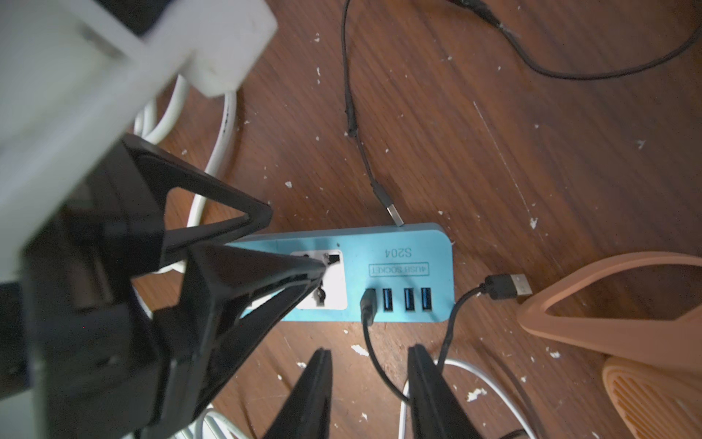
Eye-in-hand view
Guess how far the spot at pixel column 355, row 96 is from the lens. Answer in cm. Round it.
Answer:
17 cm.
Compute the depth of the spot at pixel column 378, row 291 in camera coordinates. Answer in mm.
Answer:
138 mm.
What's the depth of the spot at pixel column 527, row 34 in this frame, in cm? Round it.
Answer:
14 cm.
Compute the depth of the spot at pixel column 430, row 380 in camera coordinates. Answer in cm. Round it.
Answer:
7 cm.
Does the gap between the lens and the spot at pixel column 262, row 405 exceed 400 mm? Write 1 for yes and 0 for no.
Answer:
0
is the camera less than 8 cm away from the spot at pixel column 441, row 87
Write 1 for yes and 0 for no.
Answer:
0
